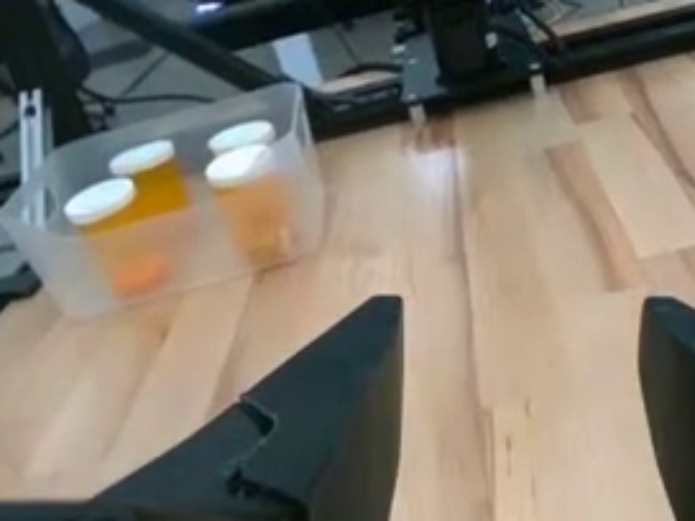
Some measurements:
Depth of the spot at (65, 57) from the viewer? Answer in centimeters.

74.0 centimeters

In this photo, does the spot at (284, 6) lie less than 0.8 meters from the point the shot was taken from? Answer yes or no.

No

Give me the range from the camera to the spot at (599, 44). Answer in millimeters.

697 millimeters

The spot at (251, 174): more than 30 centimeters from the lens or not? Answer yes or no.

Yes

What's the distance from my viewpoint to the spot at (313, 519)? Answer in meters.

0.063 meters

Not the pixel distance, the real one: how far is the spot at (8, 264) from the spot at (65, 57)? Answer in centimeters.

18.9 centimeters

